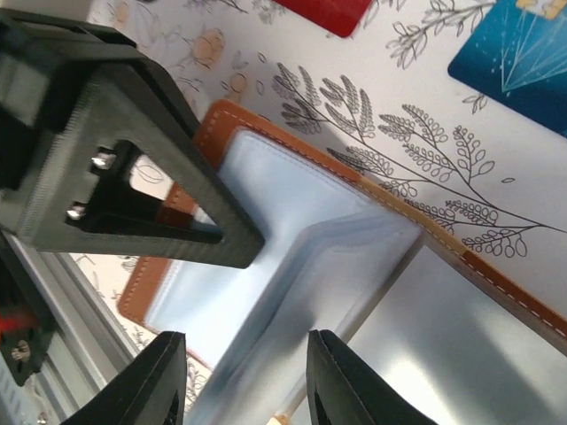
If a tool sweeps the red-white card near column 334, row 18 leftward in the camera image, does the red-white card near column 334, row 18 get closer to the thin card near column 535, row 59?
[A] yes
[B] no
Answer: [B] no
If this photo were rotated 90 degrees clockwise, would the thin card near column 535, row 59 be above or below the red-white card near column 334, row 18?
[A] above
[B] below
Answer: [B] below
